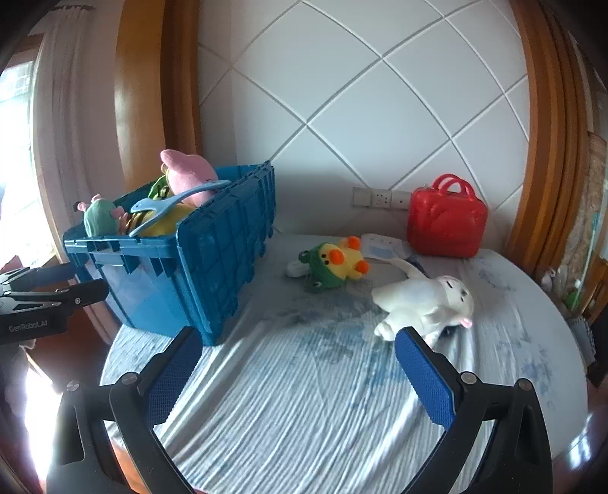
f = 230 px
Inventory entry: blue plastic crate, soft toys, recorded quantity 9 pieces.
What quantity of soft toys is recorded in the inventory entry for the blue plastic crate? 9 pieces
depth check: the ribbed pale-blue cloth seen at x=304, y=399 vs the spot at pixel x=362, y=318, which is farther the spot at pixel x=362, y=318
Distance of the spot at pixel x=292, y=122 from the lens? Use m. Round it. 0.80 metres
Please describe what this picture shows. The picture shows a cloth-covered table holding soft toys, a blue plastic crate filled with more toys, and a red case with a handle, with dark gripper jaws in the foreground.
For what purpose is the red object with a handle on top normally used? It is normally used for carrying and storing personal belongings.
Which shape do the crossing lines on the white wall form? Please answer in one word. Diamonds
Which would the camera see as farther away: the soft white plush seen at x=425, y=300 or the yellow-green duck plush seen at x=334, y=264? the yellow-green duck plush
